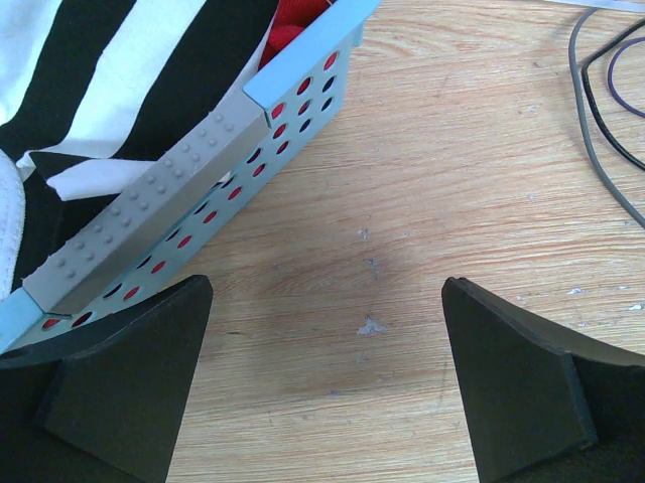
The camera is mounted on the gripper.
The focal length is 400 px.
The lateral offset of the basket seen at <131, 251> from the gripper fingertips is 1.9 inches left.
